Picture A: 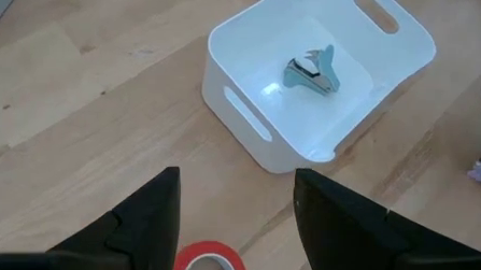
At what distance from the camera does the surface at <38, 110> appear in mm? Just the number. 293
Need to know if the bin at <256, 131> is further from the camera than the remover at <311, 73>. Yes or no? no
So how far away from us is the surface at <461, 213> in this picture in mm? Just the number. 388
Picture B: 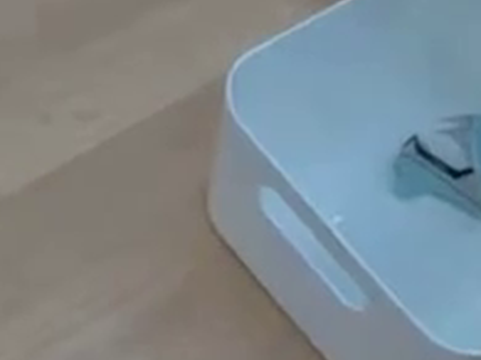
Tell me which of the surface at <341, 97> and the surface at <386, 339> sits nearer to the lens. surface at <386, 339>
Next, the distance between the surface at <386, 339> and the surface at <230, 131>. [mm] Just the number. 92
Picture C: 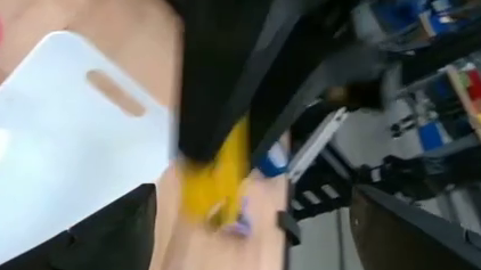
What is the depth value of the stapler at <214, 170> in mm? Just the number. 112
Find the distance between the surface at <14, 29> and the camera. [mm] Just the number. 322
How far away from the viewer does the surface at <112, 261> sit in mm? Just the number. 72
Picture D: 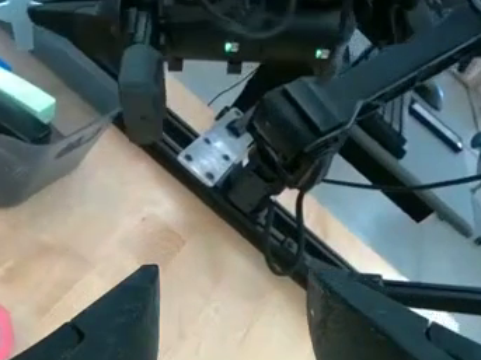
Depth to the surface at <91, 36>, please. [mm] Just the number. 304
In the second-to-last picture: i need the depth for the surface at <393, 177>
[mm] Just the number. 762
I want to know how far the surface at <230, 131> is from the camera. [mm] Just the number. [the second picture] 291
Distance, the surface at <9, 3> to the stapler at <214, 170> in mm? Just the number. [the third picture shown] 329
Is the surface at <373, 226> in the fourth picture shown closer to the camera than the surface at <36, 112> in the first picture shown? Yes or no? no
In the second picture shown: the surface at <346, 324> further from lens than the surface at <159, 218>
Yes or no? no
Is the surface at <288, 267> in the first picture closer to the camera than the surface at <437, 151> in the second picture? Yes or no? yes
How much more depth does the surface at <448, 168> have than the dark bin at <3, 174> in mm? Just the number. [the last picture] 579
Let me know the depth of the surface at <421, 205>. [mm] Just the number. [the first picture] 378
